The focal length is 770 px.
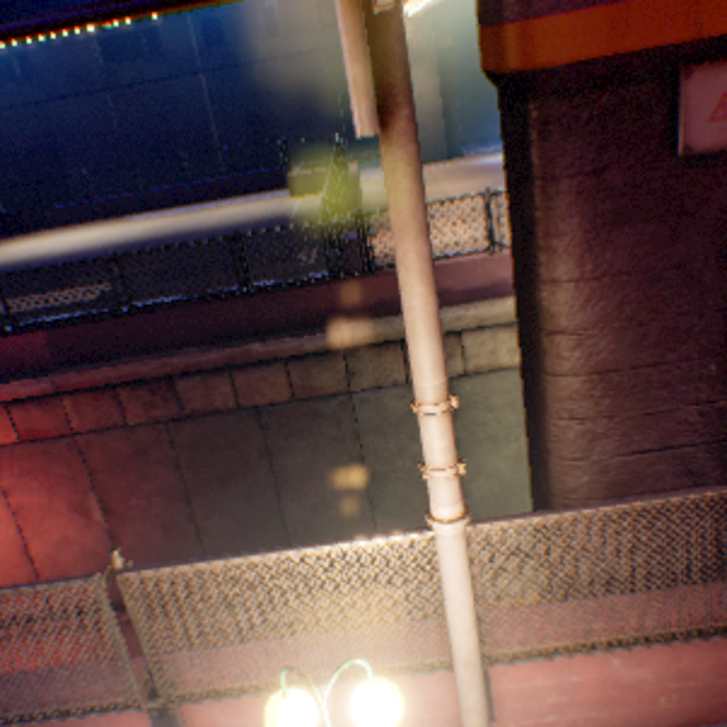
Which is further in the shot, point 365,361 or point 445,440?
point 365,361

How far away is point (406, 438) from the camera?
16.7m

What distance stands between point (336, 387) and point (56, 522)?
7.27m

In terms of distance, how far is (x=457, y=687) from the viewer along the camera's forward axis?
5339mm

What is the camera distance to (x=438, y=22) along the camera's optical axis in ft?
111

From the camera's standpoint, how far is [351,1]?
365cm

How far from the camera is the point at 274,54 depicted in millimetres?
45518

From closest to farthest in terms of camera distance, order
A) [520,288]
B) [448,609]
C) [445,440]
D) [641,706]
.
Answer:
[445,440] → [448,609] → [641,706] → [520,288]

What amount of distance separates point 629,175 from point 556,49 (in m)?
1.05

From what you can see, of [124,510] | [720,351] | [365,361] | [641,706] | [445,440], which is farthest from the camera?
[124,510]

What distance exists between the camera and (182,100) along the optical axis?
45.3m

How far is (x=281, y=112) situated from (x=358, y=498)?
3525 cm

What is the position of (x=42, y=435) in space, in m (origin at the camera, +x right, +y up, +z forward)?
(-6.95, -1.62, 16.49)

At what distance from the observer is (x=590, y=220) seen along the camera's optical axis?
5937 mm

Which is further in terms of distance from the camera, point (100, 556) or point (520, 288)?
point (100, 556)

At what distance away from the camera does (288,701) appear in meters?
3.86

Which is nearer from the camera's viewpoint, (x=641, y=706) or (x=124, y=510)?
(x=641, y=706)

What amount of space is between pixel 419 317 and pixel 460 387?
12.1m

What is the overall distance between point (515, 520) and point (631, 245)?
8.05ft

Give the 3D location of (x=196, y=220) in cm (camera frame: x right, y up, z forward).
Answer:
(-685, 570, 3201)

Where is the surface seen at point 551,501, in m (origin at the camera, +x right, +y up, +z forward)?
(1.71, -1.28, 7.00)

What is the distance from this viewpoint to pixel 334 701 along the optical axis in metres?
5.67

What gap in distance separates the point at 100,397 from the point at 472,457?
318 inches
